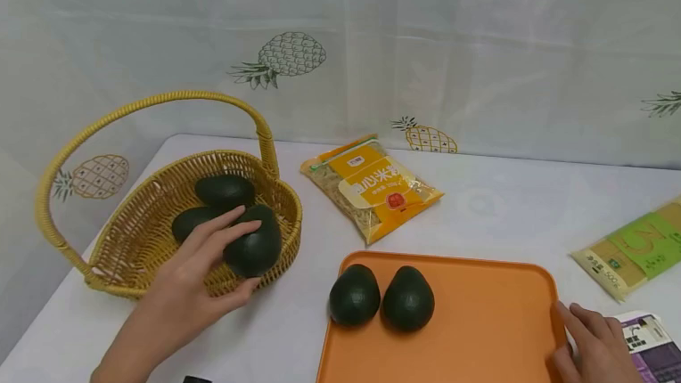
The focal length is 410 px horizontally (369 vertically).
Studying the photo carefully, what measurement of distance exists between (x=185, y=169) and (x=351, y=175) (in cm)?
25.1

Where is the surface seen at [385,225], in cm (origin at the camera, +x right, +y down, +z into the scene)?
(6.9, 5.7, 62.7)

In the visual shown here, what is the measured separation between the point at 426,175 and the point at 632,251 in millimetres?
345

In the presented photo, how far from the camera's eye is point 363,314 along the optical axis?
529 millimetres

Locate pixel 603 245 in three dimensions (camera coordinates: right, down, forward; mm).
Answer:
(389, 92, 566)

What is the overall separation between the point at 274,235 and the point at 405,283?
0.19 meters

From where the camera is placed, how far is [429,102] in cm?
62.8

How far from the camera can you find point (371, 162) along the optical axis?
679mm

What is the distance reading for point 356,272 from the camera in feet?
1.85

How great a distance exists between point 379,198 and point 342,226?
0.07 meters

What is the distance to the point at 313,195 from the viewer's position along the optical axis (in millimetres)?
710

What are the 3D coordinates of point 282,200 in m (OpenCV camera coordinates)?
(-0.084, 0.013, 0.634)

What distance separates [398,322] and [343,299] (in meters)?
0.07

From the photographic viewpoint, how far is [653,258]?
21.47 inches

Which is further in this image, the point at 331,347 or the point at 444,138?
the point at 444,138

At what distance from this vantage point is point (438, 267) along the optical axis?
568 millimetres

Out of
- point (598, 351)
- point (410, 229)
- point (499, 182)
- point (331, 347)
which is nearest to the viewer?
point (598, 351)

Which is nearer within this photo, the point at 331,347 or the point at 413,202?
the point at 331,347

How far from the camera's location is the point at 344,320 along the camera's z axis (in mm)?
532

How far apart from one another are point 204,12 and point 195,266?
0.35m

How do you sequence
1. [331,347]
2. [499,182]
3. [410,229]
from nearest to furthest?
[331,347], [410,229], [499,182]

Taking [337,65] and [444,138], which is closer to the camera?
[337,65]

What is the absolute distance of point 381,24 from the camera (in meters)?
0.50
